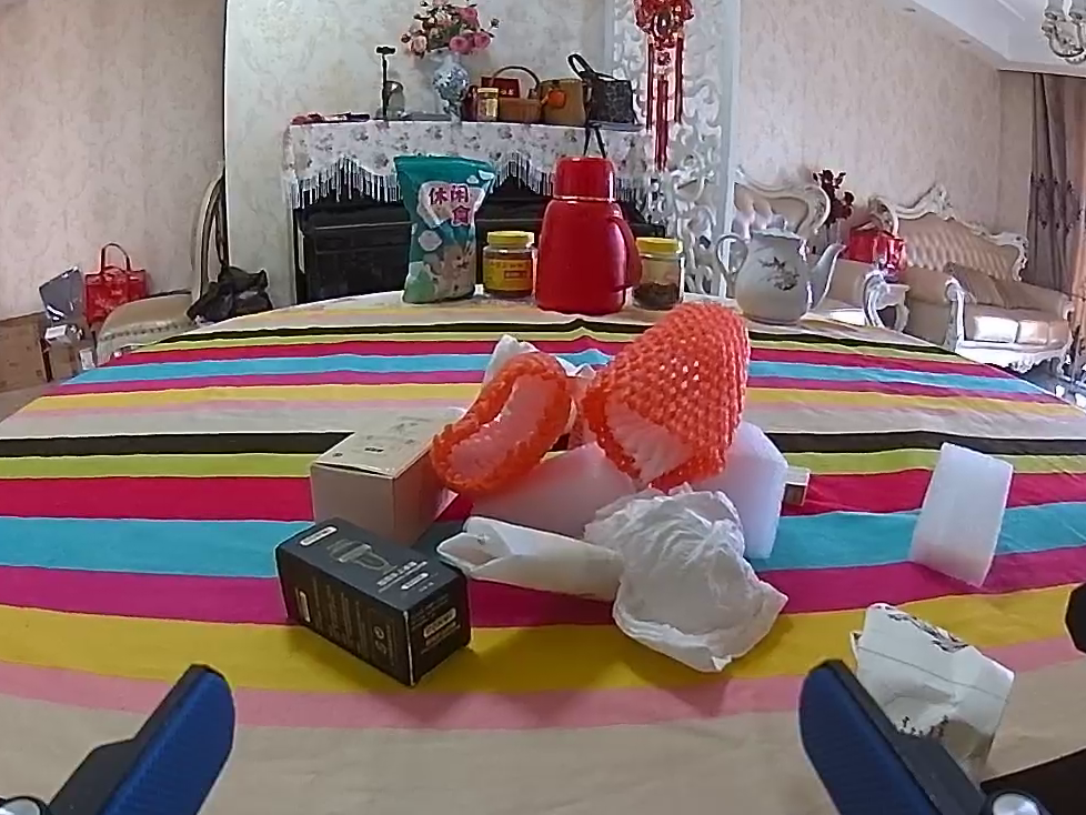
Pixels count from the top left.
Tell me the width of the small carton located at <388, 603> in the real world. Answer: 0.051 m
Camera-to-green snack bag located at <443, 187> range? Answer: 0.973 m
Estimate the physical length of the small carton located at <388, 603> from the picture. Answer: 0.092 m
